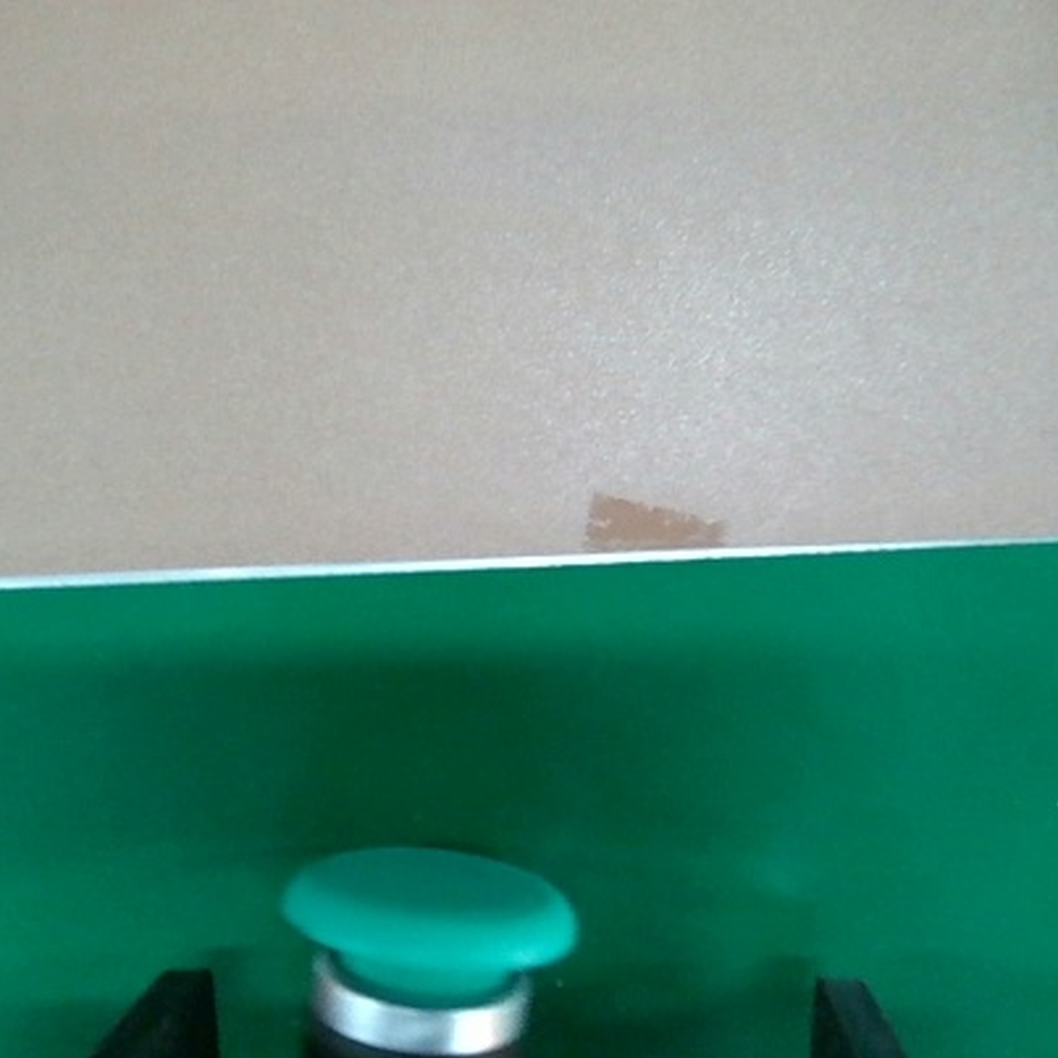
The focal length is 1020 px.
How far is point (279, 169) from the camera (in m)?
0.21
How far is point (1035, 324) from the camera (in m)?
0.21
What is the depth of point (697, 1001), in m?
0.15
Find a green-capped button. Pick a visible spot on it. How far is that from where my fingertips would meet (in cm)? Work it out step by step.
Where the fingertips would meet: pixel (525, 1003), depth ~ 16.4 cm
Green-capped button: pixel (423, 925), depth ~ 13.7 cm
Ahead = object depth - fingertip depth = 13.7 - 16.4 = -2.7 cm
Right of the fingertips ~ -1.2 cm
Down from the fingertips ~ -2.0 cm
Distance = sqrt(ahead**2 + right**2 + down**2) = sqrt((-2.7)**2 + (-1.2)**2 + (-2.0)**2) = 3.6 cm
